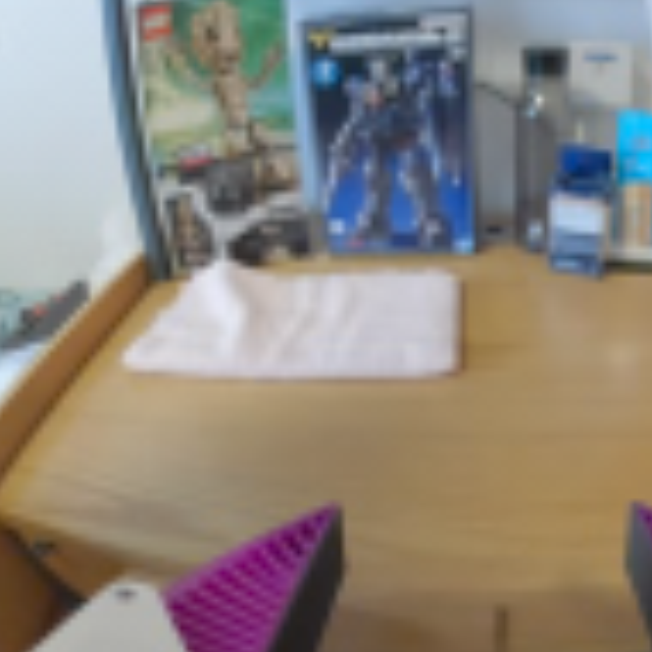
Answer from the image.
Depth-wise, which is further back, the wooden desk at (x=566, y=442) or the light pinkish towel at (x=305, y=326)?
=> The light pinkish towel.
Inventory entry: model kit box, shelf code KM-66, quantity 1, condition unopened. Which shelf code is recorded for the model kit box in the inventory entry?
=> The recorded shelf code is KM-66.
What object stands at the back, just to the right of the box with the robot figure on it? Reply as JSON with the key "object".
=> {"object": "bottle"}
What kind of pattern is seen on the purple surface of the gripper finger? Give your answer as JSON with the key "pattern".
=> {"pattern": "parallel ridges or stripes"}
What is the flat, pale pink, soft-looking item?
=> A folded cloth or towel
